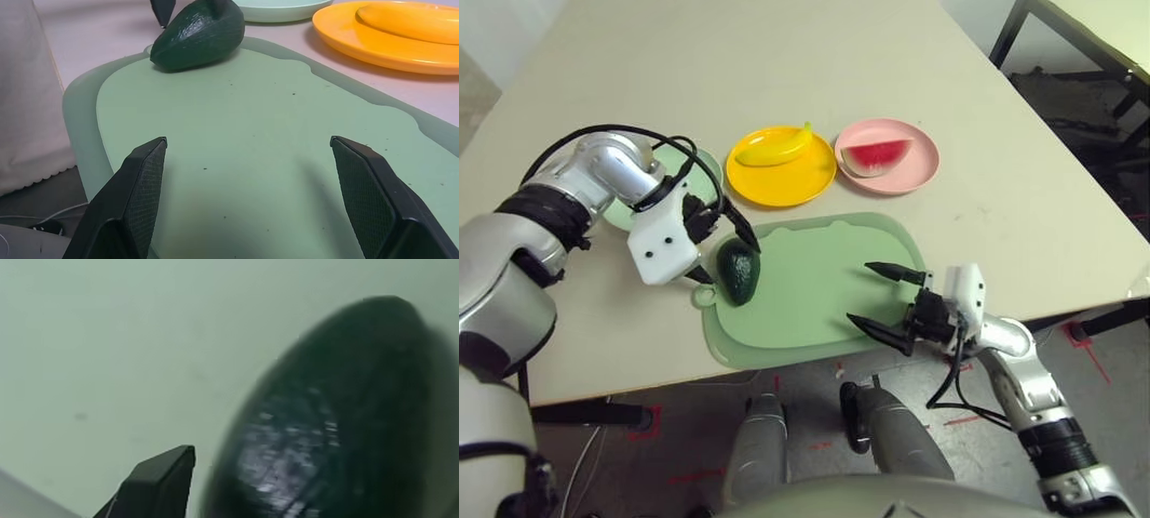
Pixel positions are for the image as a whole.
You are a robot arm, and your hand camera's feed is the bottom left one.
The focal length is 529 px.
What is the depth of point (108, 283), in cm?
19.3
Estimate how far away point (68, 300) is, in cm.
20.1
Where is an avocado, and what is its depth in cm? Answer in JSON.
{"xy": [320, 485], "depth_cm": 10.8}
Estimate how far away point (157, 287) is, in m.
0.185
